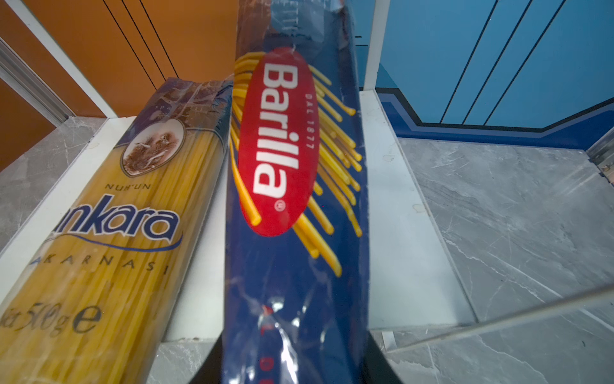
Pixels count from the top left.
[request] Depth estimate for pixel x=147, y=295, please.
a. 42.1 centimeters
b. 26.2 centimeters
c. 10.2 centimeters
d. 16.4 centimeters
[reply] c
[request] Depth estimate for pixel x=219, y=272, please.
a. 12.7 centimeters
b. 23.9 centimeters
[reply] a
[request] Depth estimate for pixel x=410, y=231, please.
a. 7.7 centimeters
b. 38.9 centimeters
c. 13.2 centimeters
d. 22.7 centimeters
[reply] c
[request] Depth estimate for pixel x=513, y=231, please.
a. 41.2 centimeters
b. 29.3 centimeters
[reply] b
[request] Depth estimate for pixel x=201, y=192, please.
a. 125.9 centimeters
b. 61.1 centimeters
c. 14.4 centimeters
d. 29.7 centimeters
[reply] c
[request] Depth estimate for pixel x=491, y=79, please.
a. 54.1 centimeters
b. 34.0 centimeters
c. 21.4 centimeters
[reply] b
